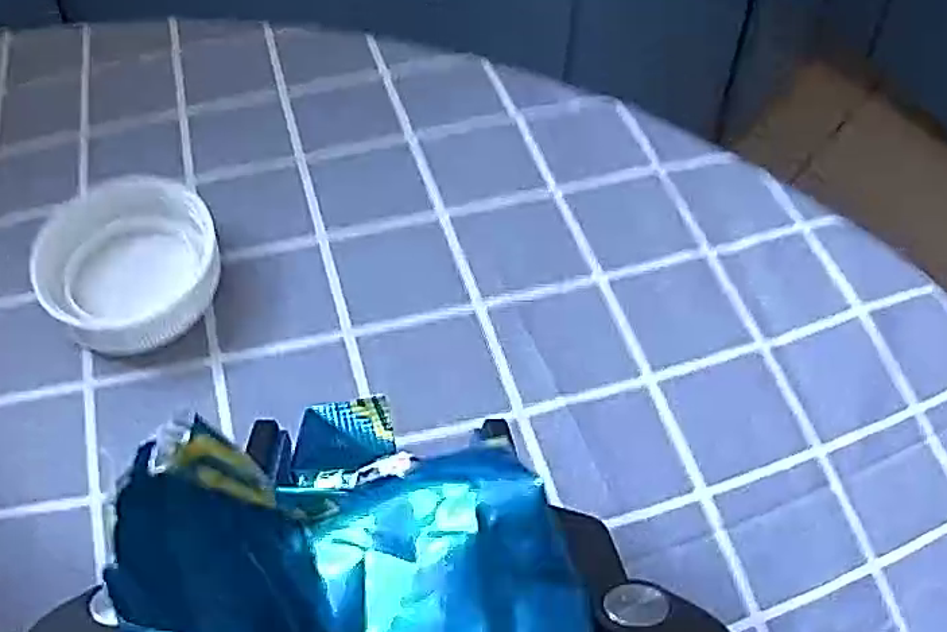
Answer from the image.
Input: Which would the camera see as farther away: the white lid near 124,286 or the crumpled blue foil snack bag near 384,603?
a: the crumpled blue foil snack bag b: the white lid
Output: b
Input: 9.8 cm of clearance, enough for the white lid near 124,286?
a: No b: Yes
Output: b
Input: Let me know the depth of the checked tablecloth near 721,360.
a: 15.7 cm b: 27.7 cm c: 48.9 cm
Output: a
